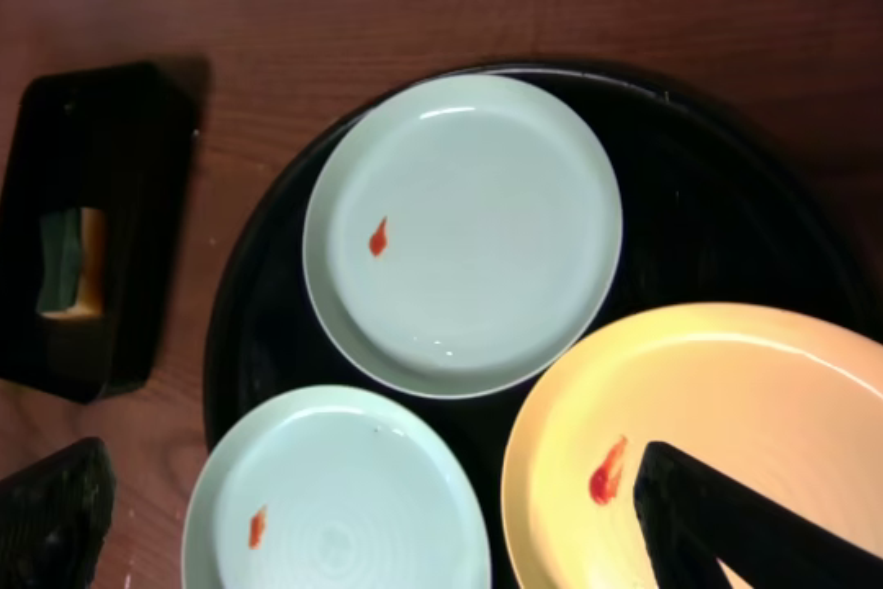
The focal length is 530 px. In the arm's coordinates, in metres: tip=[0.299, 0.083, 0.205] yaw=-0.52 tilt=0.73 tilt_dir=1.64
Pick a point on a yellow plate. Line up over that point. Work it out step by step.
Yellow plate: at (700, 409)
Spot straight below the gripper: (540, 420)
Error right in the picture ≈ 0.070 m
Error up in the picture ≈ 0.006 m
Picture right, in the arm's axes = (cos(yaw), sin(yaw)) = (cos(-0.52), sin(-0.52)) = (0.868, -0.497)
Picture up, in the arm's axes = (-sin(yaw), cos(yaw)) = (0.497, 0.868)
Move = error right · picture right + error up · picture up = 0.070 · (0.868, -0.497) + 0.006 · (0.497, 0.868) = (0.064, -0.030) m
New position = tip + move = (0.299, 0.083) + (0.064, -0.030) = (0.363, 0.053) m
Distance to move = √(0.064² + (-0.030)²) = 0.071 m
Lined up already (within 0.02 m)? 0.071 ≥ 0.02, so no
